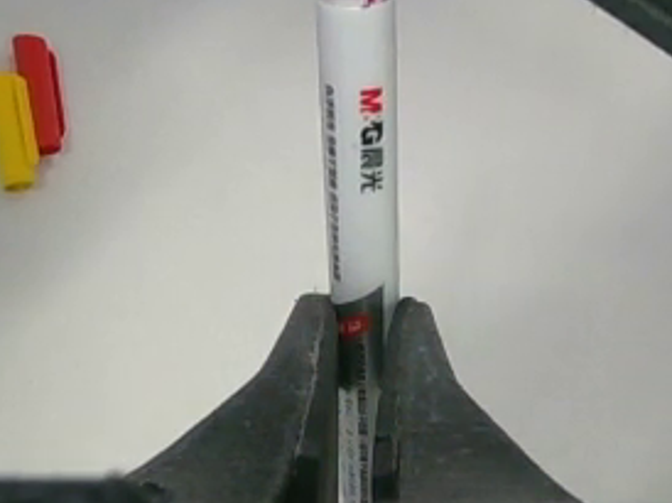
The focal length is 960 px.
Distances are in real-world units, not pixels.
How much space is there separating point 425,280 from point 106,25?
0.160 meters

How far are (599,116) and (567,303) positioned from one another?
10.6 centimetres

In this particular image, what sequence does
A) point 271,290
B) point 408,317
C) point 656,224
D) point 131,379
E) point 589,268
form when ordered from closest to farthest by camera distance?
1. point 408,317
2. point 131,379
3. point 271,290
4. point 589,268
5. point 656,224

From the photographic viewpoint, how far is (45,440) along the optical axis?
1.024 feet

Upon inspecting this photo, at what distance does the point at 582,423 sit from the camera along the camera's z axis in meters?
0.414

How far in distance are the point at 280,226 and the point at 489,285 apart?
0.098 meters

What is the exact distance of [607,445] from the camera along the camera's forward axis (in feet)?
1.366

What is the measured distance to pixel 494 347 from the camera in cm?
40.4

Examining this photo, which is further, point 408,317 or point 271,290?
point 271,290

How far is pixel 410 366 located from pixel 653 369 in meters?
0.361

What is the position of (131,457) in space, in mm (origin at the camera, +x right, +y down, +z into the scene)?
(-66, 67, 323)

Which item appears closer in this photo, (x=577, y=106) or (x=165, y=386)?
(x=165, y=386)

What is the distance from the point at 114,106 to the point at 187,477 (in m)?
0.288

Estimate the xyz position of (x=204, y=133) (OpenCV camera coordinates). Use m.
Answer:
(-0.049, -0.045, 0.369)

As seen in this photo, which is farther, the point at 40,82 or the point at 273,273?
the point at 273,273

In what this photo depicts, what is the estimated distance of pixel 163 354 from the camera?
33.7 cm

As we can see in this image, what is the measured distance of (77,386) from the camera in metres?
0.321

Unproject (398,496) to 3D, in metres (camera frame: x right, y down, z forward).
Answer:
(0.005, 0.020, 0.078)

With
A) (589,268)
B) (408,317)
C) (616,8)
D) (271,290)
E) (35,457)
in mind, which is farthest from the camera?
(589,268)

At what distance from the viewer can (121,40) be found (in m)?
0.364

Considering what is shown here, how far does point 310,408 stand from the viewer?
101 millimetres

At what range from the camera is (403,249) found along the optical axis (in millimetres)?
396

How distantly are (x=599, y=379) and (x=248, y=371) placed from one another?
168 mm
